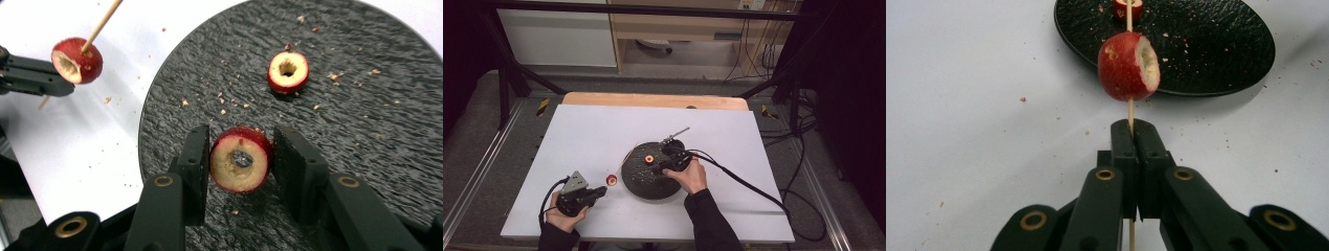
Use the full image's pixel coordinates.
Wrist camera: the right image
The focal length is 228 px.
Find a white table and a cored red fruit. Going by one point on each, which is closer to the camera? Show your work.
White table: pixel (980, 105), depth ≈ 16.6 cm
Cored red fruit: pixel (1128, 65), depth ≈ 8.1 cm
Compare the depths: 8.1 < 16.6
Closer: cored red fruit
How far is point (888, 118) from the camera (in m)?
0.153
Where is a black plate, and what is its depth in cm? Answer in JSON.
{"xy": [1209, 47], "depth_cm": 21.7}
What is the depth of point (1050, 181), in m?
0.139
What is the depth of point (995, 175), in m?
0.138
